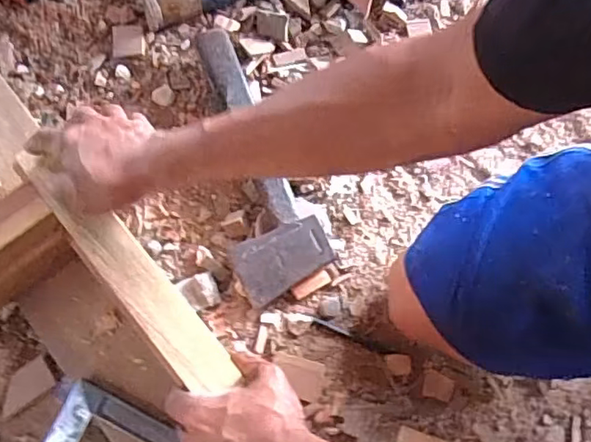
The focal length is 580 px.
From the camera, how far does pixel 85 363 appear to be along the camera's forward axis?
0.584 m

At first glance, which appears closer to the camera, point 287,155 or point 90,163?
point 287,155

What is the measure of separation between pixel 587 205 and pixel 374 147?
0.734 ft

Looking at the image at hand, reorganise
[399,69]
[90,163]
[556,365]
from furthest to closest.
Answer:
1. [556,365]
2. [90,163]
3. [399,69]

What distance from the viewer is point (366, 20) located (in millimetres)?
764

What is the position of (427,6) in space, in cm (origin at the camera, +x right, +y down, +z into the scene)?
(17.8, -28.9, 78.1)

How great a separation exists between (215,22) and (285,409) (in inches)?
20.86

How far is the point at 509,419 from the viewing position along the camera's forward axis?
0.653 m

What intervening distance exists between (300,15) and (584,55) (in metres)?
0.556

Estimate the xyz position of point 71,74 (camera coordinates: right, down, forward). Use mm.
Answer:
(-288, -188, 735)

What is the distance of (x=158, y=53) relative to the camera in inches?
29.38

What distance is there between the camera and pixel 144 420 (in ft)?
1.853

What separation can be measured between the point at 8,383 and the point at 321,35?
567 mm

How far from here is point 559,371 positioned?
0.557 metres

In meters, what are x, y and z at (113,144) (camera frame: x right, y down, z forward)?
(-0.150, -0.063, 0.470)

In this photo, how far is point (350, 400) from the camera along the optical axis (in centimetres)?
63.8

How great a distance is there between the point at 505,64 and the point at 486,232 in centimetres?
27.7

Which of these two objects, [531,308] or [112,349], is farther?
[112,349]

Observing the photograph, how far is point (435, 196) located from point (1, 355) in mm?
535

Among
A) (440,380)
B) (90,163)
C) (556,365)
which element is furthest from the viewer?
(440,380)

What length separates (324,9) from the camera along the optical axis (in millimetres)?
784

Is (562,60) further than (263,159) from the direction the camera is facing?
No

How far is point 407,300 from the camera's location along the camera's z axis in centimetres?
60.6
